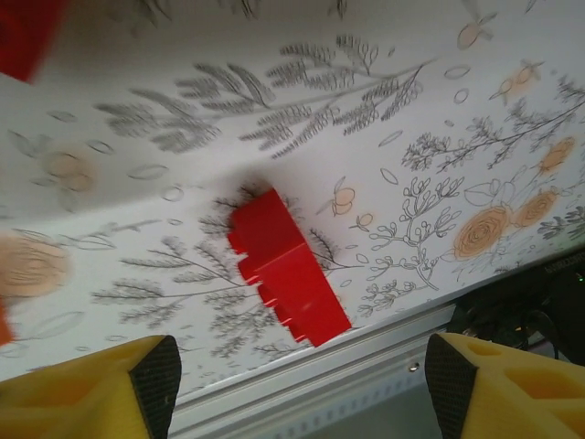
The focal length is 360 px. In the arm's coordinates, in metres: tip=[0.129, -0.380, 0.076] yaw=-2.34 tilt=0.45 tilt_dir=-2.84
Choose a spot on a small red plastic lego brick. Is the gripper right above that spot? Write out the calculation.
Small red plastic lego brick: pixel (295, 288)
Spot straight below the gripper: (265, 275)
Gap right in the image ≈ 0.010 m
Gap up in the image ≈ -0.009 m
Image right, in the arm's axes = (cos(yaw), sin(yaw)) = (cos(-2.34), sin(-2.34)) = (-0.696, -0.718)
Image up, in the arm's axes = (-sin(yaw), cos(yaw)) = (0.718, -0.696)
Move = gap right × image right + gap up × image up = 0.010 × (-0.696, -0.718) + (-0.009) × (0.718, -0.696) = (-0.013, -0.001) m
Target = tip + move = (0.129, -0.380) + (-0.013, -0.001) = (0.116, -0.381) m
Distance to move = √((-0.013)² + (-0.001)²) = 0.013 m
Lined up (within 0.02 m)? 0.013 < 0.02, so yes
